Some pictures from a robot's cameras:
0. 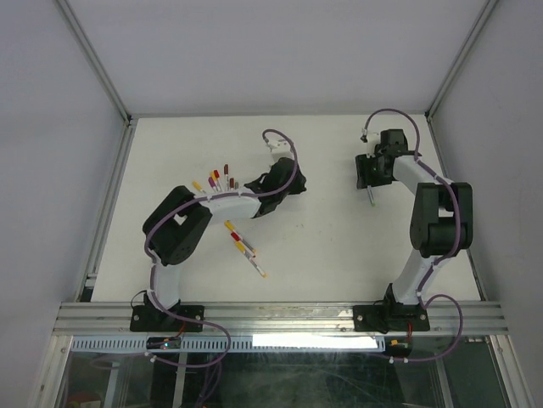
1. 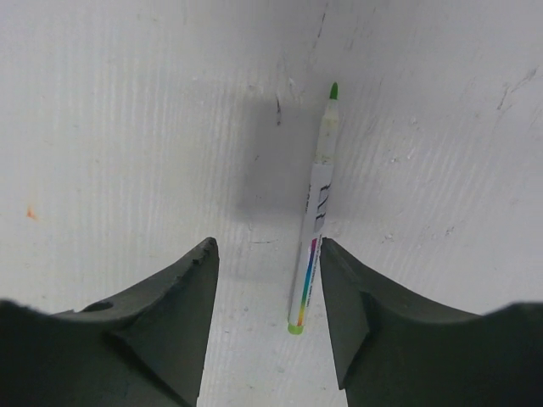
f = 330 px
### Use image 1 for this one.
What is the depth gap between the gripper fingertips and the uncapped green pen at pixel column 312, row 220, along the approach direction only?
2.2 centimeters

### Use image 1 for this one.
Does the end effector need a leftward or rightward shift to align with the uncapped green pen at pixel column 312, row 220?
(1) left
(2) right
2

